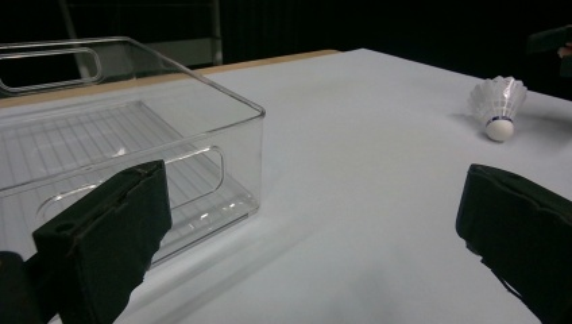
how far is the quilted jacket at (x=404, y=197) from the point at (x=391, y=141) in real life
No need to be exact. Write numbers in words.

Not visible.

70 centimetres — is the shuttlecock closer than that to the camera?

Yes.

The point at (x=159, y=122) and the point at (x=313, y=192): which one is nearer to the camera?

The point at (x=313, y=192).

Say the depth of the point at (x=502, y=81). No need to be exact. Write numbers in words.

Thirty-six centimetres.

